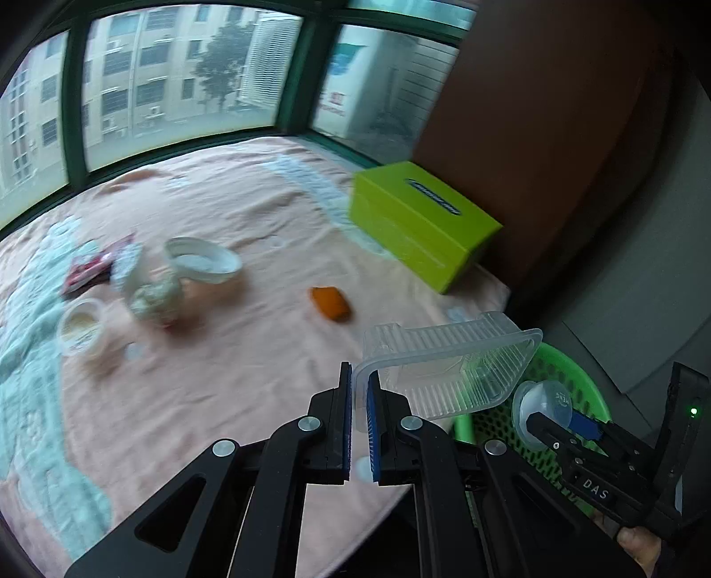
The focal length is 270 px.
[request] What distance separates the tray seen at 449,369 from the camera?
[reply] 0.152 m
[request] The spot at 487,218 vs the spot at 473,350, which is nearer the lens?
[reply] the spot at 473,350
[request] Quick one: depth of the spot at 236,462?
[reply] 0.061 m
